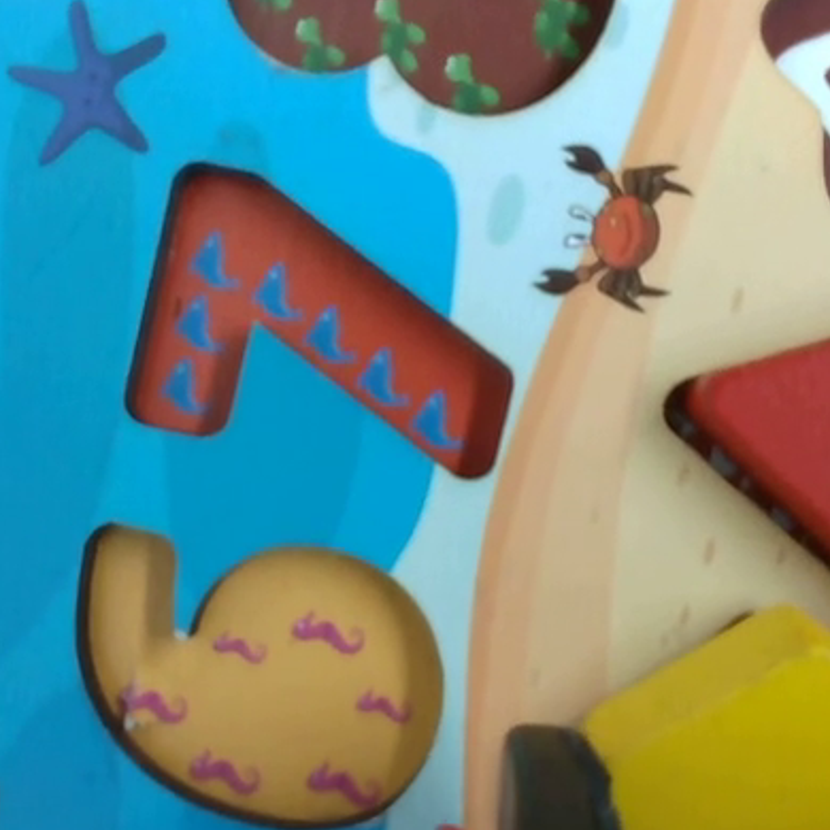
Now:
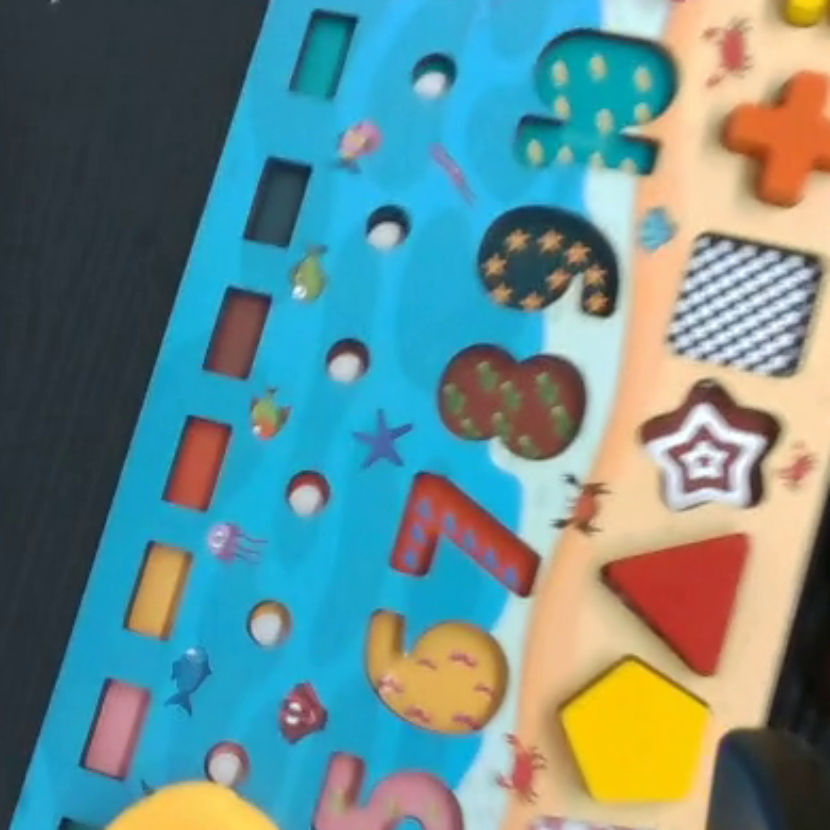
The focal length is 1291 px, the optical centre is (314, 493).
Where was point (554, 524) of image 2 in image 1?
[544, 283]
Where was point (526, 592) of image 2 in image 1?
[477, 464]
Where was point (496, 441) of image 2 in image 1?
[385, 72]
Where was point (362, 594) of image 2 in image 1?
[64, 489]
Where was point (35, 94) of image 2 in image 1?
out of view
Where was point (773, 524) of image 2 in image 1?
out of view
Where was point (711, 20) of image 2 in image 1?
out of view
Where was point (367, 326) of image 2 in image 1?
out of view
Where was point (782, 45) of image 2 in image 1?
out of view
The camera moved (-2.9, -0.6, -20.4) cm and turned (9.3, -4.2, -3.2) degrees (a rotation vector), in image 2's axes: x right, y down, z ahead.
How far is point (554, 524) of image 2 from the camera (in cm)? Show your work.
Same point in image 1: (544, 283)
Lens distortion: small
Corrected for the turn = (544, 283) rotated by (-9.3, 4.2, 3.2) degrees = (645, 509)
Disparity in x = 645 - 554 = 91 px
Pixels from centre = 645 - 314 = 331 px
Depth = (focal length * move right - pixels from centre * move ahead) / disparity = (1291 * (-2.9) - 331 * (-20.4)) / 91 = (-3743.9 - (-6752.4)) / 91 = 3008.5 / 91 = 33.1 cm
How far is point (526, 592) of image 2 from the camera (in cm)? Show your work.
Same point in image 1: (477, 464)
Lens distortion: small
Corrected for the turn = (477, 464) rotated by (-9.3, 4.2, 3.2) degrees = (572, 688)
Disparity in y = 688 - 592 = 96 px
Pixels from centre = 688 - 493 = 195 px
Depth = (focal length * move down - pixels from centre * move ahead) / disparity = (1291 * (-0.6) - 195 * (-20.4)) / 96 = (-774.6 - (-3978)) / 96 = 3203.4 / 96 = 33.4 cm
